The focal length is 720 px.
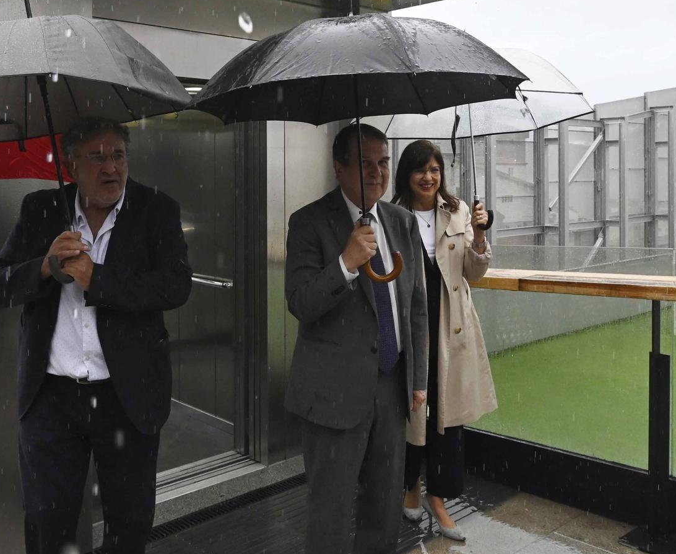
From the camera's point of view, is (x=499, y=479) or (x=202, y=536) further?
(x=499, y=479)

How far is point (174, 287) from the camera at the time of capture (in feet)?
8.34

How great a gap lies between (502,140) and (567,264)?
444 cm

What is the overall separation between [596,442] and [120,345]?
9.63 ft

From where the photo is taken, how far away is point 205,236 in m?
5.56

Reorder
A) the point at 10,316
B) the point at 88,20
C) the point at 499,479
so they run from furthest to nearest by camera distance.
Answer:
the point at 499,479 → the point at 10,316 → the point at 88,20

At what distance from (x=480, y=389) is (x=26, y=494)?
90.5 inches

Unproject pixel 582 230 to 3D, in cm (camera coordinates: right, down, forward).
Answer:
(340, -71, 1078)

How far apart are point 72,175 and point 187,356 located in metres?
3.58

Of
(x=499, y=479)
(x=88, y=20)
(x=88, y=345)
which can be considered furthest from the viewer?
(x=499, y=479)

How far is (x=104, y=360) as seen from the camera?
248 centimetres

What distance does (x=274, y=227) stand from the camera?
15.0 ft

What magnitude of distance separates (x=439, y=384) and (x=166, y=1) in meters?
2.48

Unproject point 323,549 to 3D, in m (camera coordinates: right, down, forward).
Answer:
(-0.07, 1.03, 2.91)

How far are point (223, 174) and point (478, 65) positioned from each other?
324 centimetres

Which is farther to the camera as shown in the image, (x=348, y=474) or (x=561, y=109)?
(x=561, y=109)

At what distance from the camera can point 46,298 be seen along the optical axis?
2.48 metres

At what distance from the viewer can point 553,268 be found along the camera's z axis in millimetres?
4520

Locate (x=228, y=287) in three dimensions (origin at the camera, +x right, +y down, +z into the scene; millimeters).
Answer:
(-799, 76, 5220)

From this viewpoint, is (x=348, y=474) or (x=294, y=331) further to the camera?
(x=294, y=331)

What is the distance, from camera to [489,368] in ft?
13.8

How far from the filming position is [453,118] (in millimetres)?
4126

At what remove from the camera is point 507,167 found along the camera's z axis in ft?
29.3
